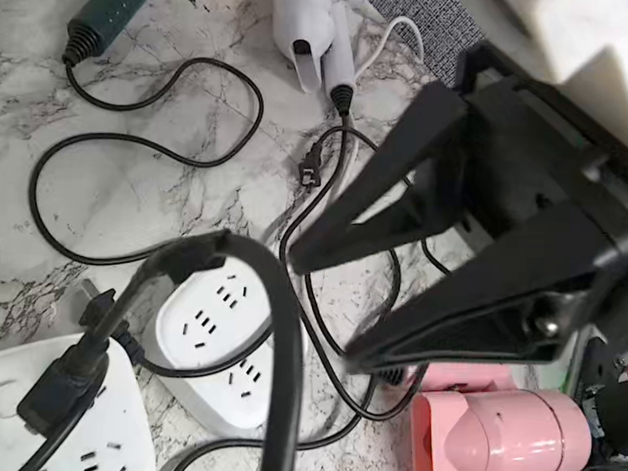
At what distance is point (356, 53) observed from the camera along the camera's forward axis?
0.645 meters

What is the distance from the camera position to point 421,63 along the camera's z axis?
28.77 inches

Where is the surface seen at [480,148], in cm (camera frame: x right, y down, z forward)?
(5.4, -2.7, 18.3)

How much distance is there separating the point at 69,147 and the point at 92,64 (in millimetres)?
83

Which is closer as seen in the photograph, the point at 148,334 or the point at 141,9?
the point at 148,334

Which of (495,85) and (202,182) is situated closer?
(495,85)

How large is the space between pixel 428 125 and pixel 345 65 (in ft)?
1.325

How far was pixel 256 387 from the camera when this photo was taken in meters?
0.347

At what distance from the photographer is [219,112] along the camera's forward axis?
47.5 cm

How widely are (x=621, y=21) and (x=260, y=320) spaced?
0.947 ft

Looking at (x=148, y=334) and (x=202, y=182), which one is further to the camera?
(x=202, y=182)

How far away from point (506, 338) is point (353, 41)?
1.760 ft

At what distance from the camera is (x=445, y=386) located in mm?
456

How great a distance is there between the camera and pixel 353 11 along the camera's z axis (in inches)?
26.93

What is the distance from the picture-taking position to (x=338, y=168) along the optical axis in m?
0.514

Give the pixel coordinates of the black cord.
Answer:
(285,384)

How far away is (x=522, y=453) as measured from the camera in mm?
419

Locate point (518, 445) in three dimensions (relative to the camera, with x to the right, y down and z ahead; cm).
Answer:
(14.5, 14.2, 41.8)
